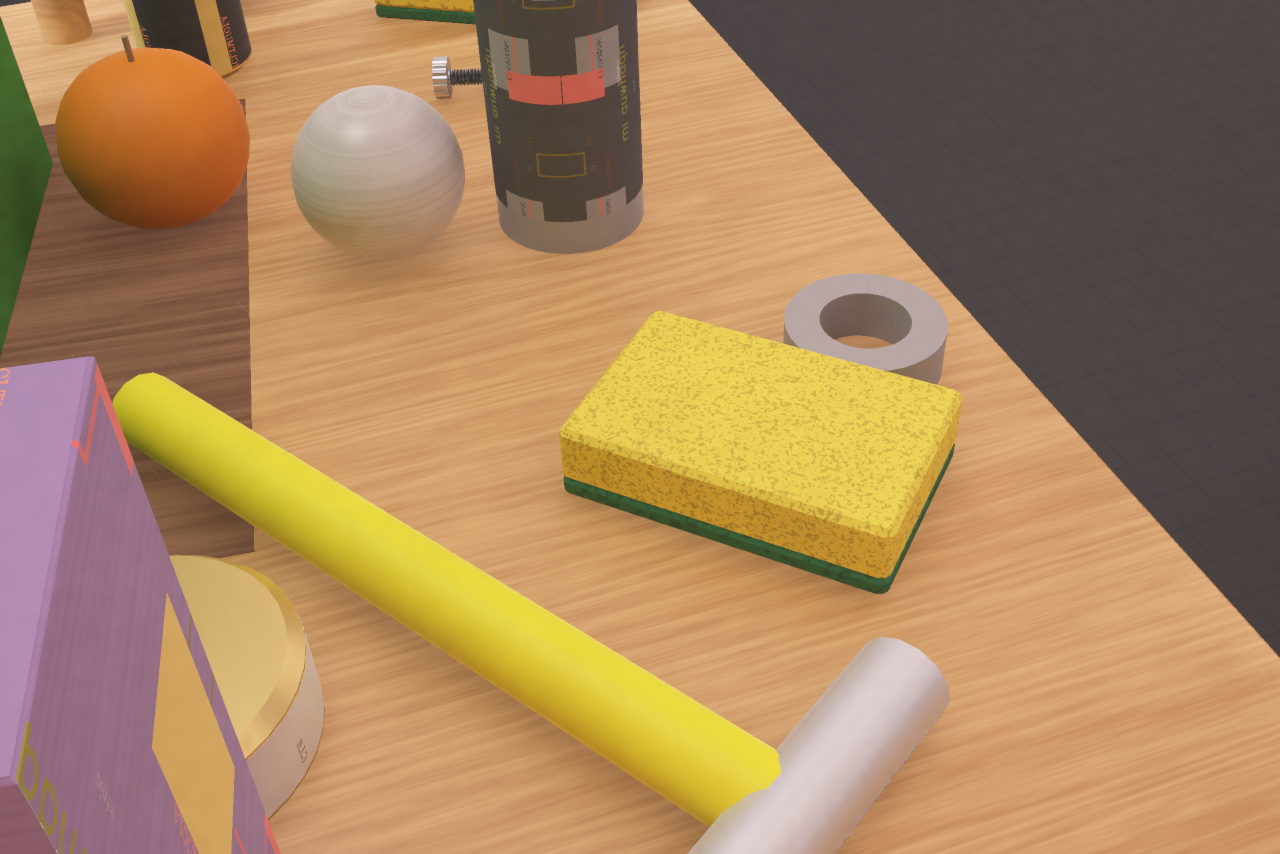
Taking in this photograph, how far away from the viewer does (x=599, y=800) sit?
0.360m

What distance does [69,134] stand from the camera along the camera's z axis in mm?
532

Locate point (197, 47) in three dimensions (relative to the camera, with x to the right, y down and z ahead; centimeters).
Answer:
(-21.0, -18.0, 65.3)

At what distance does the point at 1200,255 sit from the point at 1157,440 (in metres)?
0.426

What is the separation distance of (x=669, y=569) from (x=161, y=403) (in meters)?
0.174

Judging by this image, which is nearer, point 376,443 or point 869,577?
point 869,577

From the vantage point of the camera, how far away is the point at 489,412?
1.570 feet

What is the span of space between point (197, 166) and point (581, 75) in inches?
6.22

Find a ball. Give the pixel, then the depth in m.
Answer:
[377,172], 0.504 m

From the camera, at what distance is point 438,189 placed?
0.518m

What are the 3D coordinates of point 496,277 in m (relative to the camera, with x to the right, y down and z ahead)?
(-0.056, -0.059, 0.540)

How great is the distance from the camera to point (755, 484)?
40.8 centimetres

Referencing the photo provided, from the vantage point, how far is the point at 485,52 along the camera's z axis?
1.670 feet

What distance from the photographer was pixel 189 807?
0.241 m

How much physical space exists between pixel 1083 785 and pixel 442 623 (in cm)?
17.6

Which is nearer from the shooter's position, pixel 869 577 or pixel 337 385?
pixel 869 577

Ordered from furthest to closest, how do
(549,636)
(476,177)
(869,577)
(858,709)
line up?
(476,177) > (869,577) > (549,636) > (858,709)

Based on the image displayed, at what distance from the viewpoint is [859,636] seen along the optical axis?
39.8cm
